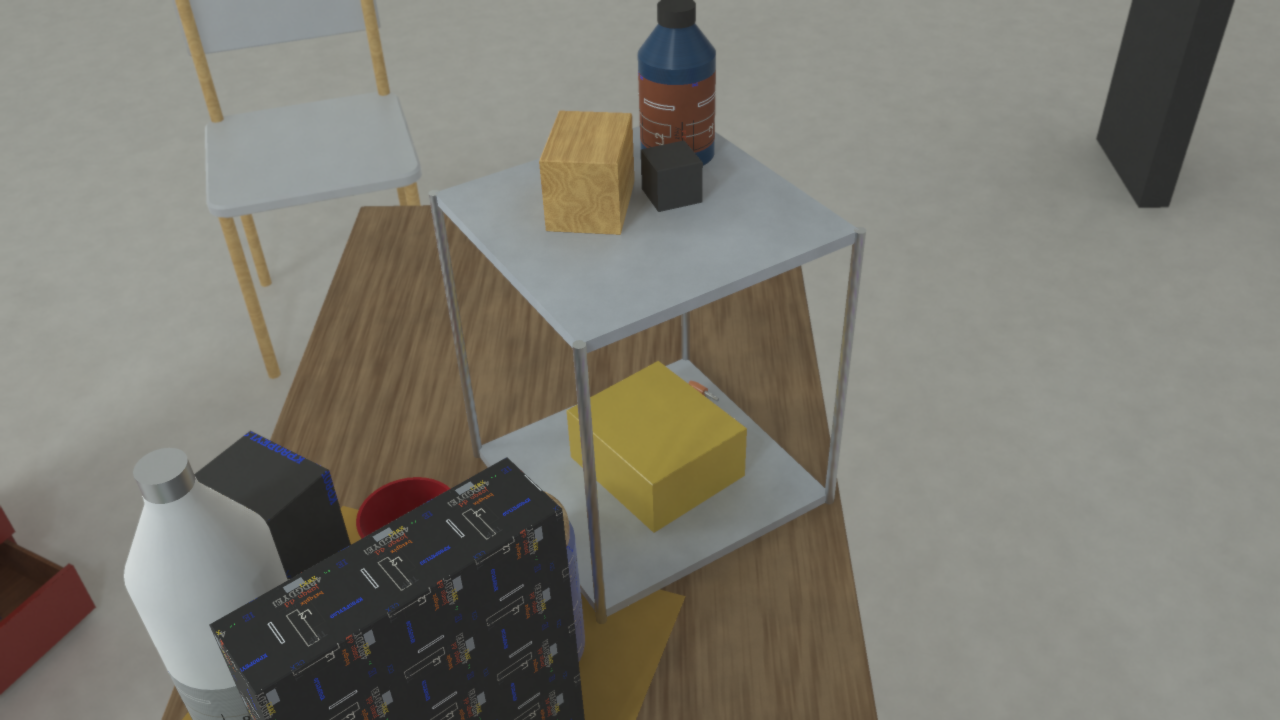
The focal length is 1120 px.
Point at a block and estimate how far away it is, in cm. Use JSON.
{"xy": [588, 172], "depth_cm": 81.1}
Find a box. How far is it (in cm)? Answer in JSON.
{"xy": [660, 445], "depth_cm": 98.6}
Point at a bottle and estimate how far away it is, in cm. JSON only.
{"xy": [195, 576], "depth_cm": 65.5}
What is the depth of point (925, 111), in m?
3.456
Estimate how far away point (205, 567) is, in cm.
65.7
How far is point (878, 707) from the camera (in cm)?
185.2
